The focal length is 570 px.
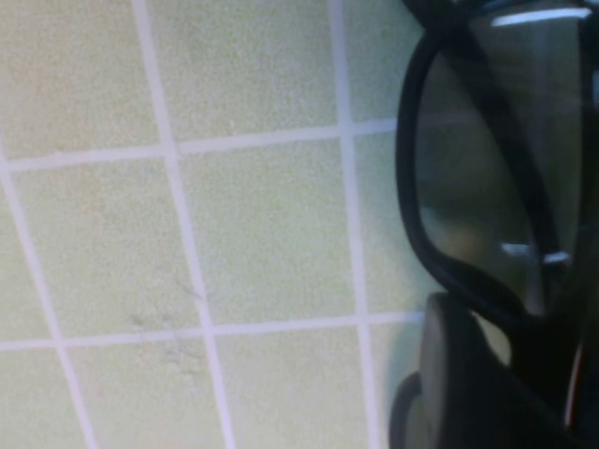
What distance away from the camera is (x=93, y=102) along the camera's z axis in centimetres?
13.2

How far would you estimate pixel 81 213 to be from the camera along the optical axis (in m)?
0.14

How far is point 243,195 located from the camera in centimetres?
13.8

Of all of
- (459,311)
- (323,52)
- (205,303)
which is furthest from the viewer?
(205,303)

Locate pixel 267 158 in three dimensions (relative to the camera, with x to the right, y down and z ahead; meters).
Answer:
(-0.007, -0.019, 0.134)

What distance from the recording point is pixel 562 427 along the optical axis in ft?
0.20

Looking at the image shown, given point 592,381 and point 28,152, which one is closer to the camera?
point 592,381

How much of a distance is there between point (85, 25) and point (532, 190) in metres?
0.11

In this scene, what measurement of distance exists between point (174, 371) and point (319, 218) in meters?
0.06

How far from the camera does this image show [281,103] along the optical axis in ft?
0.42

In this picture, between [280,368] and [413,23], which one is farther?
[280,368]

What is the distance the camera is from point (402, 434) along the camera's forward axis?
15.6 centimetres

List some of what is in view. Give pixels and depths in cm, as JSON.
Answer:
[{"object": "dark lens", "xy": [496, 178], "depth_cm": 12.9}]

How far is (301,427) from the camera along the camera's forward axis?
16.2 centimetres

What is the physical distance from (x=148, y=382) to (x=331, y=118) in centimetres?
8.9

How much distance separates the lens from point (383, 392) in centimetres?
15.6

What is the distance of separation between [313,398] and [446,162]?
0.244ft

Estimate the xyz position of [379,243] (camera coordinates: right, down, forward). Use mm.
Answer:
(20, 2, 140)
